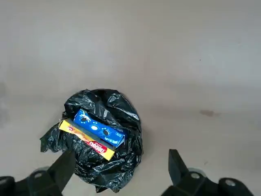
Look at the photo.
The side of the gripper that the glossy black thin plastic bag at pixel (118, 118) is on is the left.
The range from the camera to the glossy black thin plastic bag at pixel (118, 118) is 52.2 cm.
